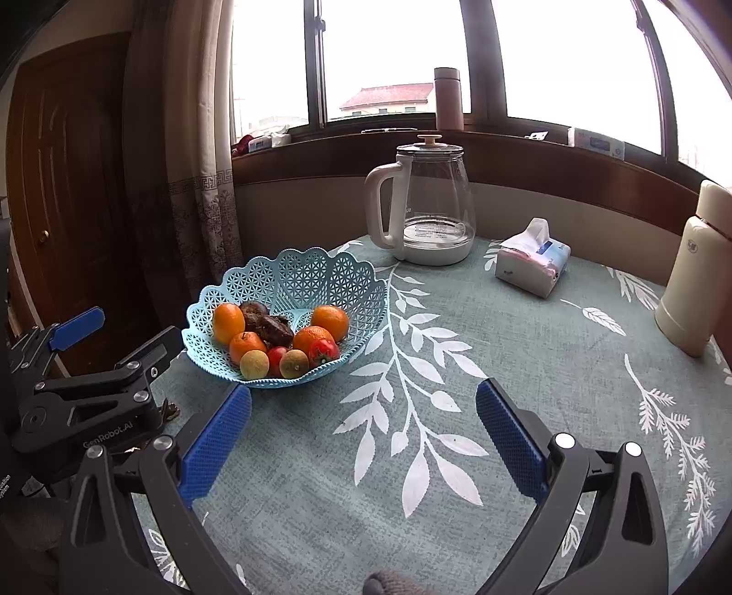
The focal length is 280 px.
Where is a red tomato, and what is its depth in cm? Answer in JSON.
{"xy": [324, 350], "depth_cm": 22.4}
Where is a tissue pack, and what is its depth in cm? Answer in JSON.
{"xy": [532, 261], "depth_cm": 33.6}
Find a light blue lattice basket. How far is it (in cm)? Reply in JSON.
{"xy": [298, 282], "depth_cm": 36.0}
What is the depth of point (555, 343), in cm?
25.8
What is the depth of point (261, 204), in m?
0.893
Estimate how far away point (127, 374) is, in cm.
9.2
